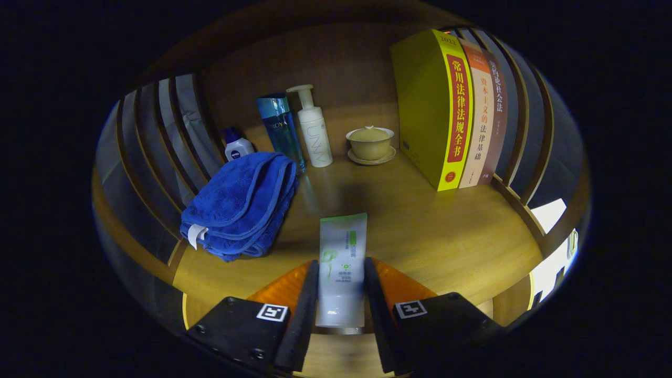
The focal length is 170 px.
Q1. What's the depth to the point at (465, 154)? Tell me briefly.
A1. The camera is 7 inches from the point at (465, 154).

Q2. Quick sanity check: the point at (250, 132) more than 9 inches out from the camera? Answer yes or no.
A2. yes

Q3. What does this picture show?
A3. A gripper holds a white and green tube over a wooden surface with a folded cloth, several bottles, a lidded bowl and upright books.

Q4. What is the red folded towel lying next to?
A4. The towel is blue, not red; it's next to bottles

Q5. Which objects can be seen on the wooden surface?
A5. Books, a towel, bottles, a lidded bowl and a tube

